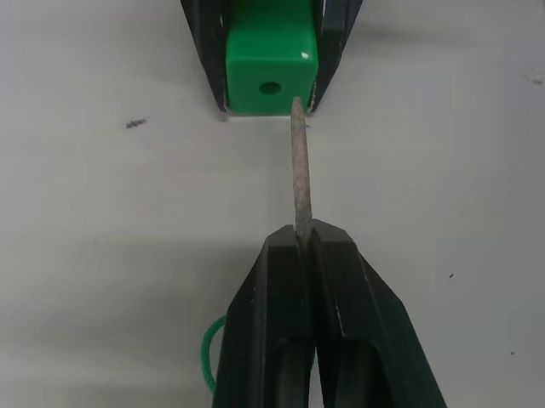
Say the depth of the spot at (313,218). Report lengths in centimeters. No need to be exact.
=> 11 cm.
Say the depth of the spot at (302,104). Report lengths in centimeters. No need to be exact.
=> 12 cm.
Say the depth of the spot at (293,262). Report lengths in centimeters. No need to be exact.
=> 7 cm.
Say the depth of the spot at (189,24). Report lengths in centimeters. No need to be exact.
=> 10 cm.
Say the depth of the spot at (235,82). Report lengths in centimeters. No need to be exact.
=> 11 cm.
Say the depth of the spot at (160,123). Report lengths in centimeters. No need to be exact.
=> 12 cm.
